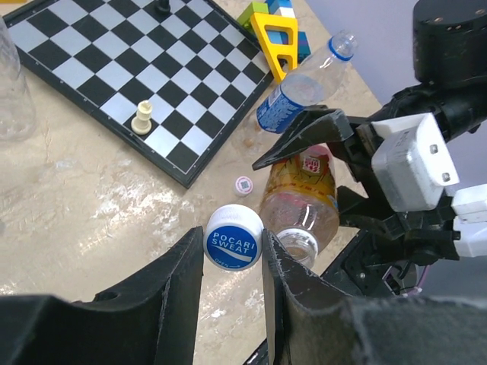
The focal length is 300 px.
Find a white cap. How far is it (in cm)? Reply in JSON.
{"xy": [232, 242], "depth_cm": 14.2}
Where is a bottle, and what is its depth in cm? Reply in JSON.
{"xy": [312, 83], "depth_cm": 34.4}
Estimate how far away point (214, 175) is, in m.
0.450
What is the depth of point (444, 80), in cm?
22.2
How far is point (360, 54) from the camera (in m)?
0.677
